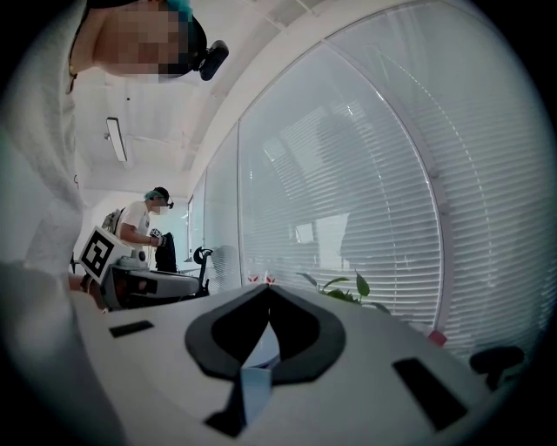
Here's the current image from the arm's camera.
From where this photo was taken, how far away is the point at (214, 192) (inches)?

59.7in

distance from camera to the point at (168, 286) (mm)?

139mm

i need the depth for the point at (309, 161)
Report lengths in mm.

579mm

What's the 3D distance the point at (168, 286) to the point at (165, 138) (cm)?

347.1cm

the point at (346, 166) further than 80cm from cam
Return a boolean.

False

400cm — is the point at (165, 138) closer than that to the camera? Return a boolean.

True

